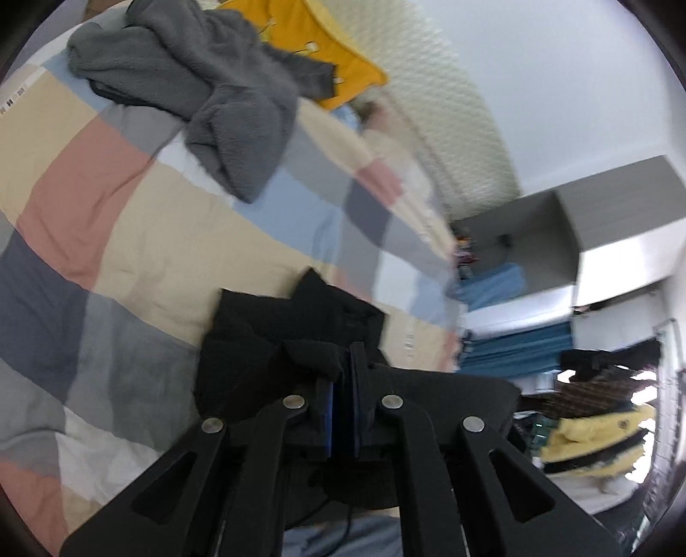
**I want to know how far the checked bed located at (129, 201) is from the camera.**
10.1 inches.

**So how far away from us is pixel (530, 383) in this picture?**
67.8 inches.

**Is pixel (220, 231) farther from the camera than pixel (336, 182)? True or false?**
False.

